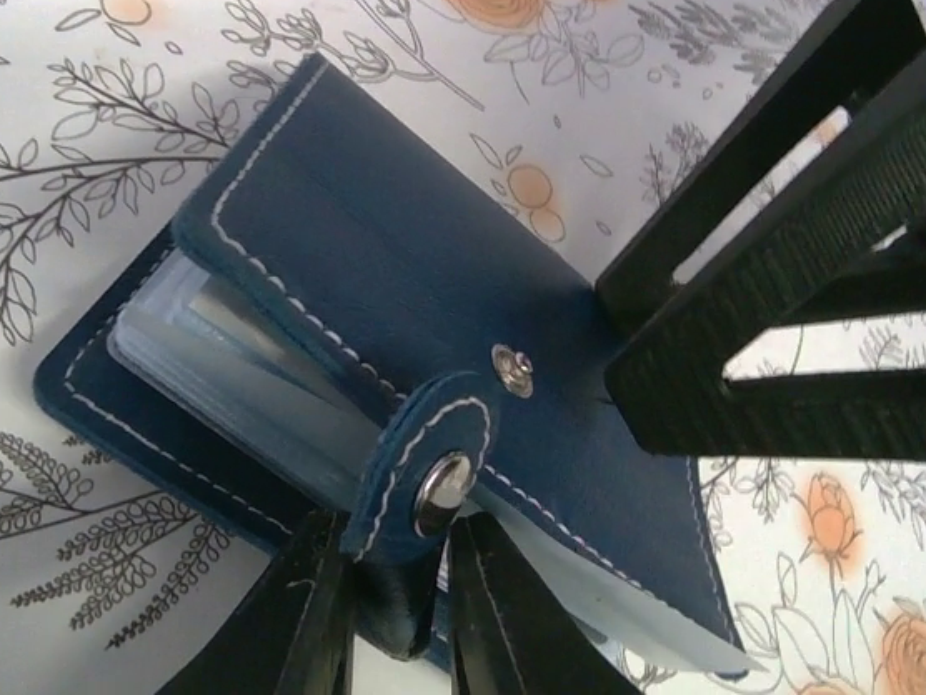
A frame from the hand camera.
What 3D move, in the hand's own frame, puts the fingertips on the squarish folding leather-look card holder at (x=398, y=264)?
0.1 centimeters left, then 3.2 centimeters up, then 2.2 centimeters forward
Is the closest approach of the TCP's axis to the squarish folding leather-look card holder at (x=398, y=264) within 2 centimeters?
no
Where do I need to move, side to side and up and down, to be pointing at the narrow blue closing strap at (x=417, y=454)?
0.1 centimeters right, then 2.5 centimeters up
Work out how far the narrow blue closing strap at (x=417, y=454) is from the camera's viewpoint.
~7.5 centimeters
